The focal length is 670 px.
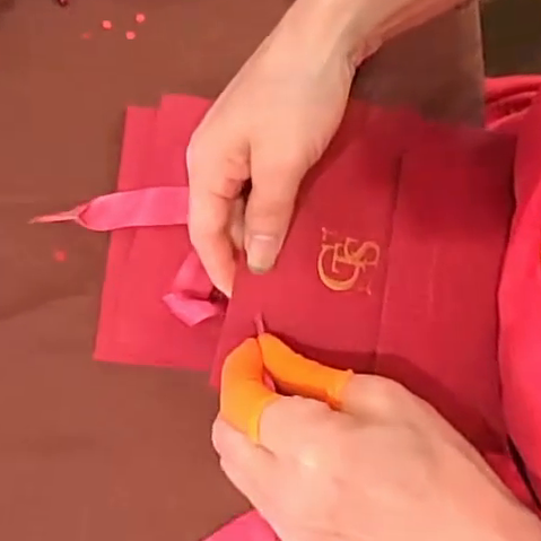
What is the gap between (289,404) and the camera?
255mm

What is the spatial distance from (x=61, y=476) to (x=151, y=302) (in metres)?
0.100

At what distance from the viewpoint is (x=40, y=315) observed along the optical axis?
1.132ft

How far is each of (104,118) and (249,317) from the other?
14.9cm

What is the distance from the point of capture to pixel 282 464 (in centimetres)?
25.1

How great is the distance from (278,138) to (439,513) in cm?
14.9

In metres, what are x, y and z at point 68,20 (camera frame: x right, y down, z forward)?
(-0.119, -0.147, 0.365)

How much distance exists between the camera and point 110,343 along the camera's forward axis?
0.340 meters

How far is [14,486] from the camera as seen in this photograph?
13.49 inches

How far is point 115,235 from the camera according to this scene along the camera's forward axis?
346 mm

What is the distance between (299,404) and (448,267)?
0.120 metres

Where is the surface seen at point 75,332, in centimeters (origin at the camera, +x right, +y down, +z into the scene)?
(-10.4, 3.2, 34.7)

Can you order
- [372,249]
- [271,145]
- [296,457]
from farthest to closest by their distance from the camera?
[372,249] > [271,145] > [296,457]

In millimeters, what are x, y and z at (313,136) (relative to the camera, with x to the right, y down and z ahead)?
(17, -57, 278)

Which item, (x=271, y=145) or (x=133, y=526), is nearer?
(x=271, y=145)

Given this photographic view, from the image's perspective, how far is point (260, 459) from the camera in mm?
261

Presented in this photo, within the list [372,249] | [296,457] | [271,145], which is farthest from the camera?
[372,249]

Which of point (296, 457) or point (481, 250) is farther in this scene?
point (481, 250)

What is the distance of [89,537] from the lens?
344 mm

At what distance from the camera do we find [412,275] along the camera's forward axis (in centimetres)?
33.2

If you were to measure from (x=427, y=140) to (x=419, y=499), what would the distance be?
18.1 centimetres

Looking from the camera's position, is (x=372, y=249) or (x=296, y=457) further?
(x=372, y=249)
